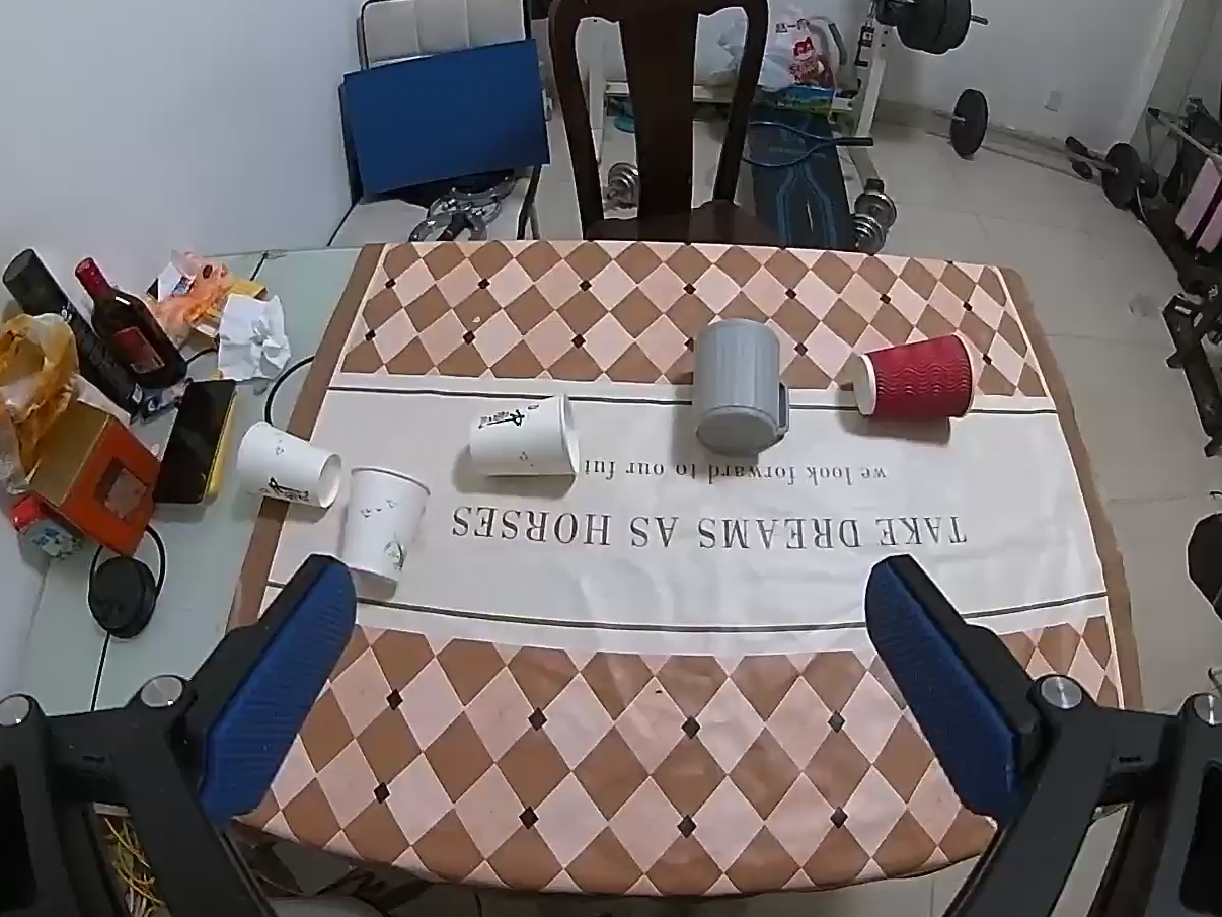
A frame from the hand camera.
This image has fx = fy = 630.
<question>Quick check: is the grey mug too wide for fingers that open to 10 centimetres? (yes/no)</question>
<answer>No</answer>
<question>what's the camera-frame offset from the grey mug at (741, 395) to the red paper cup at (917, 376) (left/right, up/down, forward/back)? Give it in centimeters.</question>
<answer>17.5 centimetres right, 1.6 centimetres up, 1.7 centimetres forward</answer>
